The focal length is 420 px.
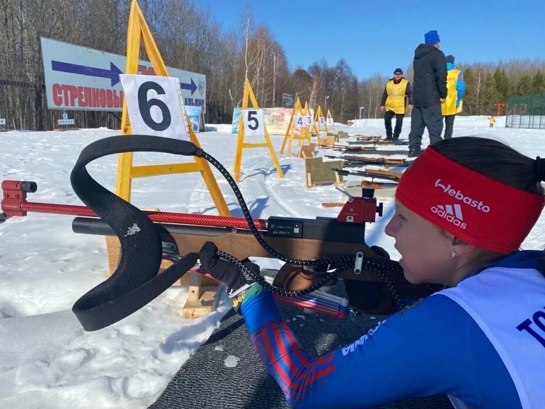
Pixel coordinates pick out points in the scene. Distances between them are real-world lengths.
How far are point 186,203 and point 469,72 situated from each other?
55.5 metres

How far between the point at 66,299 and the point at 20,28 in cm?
2174

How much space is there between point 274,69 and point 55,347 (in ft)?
117

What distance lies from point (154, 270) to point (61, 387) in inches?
19.4

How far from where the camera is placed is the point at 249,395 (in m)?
1.47

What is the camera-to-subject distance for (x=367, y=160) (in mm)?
7343

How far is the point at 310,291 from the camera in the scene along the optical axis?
5.03 ft

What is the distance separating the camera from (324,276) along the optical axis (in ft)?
5.19

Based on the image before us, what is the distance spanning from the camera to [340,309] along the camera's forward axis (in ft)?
5.68

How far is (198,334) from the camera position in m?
1.87

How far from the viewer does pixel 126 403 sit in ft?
4.50

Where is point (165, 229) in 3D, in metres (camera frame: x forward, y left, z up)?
(1.67, 0.43, -0.10)

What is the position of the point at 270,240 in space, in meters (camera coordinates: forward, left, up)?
(1.64, 0.01, -0.14)

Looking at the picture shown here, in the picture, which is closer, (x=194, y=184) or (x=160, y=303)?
(x=160, y=303)

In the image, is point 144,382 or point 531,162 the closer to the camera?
point 531,162

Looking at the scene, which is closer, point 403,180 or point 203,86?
point 403,180

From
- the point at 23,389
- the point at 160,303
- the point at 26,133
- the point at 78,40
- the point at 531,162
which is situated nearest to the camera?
the point at 531,162

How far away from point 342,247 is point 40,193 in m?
4.22

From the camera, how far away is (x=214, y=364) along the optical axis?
1.63 m

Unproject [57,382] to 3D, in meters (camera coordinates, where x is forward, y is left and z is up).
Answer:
(1.45, 0.76, -0.63)

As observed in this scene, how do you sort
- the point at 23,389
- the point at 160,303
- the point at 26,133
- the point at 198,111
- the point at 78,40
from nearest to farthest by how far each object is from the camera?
the point at 23,389
the point at 160,303
the point at 26,133
the point at 198,111
the point at 78,40

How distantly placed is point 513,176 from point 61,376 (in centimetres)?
156

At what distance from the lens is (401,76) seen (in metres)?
10.8
